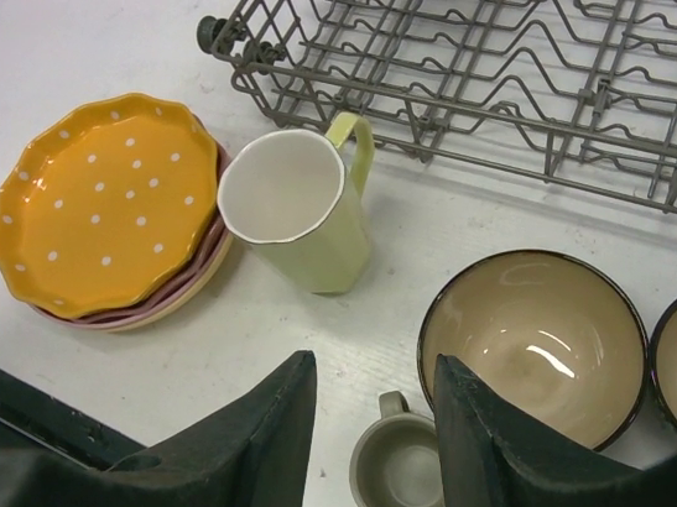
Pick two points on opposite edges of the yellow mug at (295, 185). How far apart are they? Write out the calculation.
Real size ≈ 9.7 cm
Endpoints: (292, 281), (297, 130)
Size in pixels = √((297 - 292)² + (281 - 130)²) = 151 px
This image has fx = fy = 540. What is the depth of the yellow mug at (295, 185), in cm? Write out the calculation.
Distance = focal length · real size / size in pixels = 540 · 9.7 / 151 = 34.7 cm
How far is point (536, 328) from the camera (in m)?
0.358
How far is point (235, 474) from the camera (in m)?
0.070
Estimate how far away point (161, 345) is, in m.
0.433
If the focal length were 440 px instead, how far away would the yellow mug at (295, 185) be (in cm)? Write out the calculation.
Distance = focal length · real size / size in pixels = 440 · 9.7 / 151 = 28.3 cm
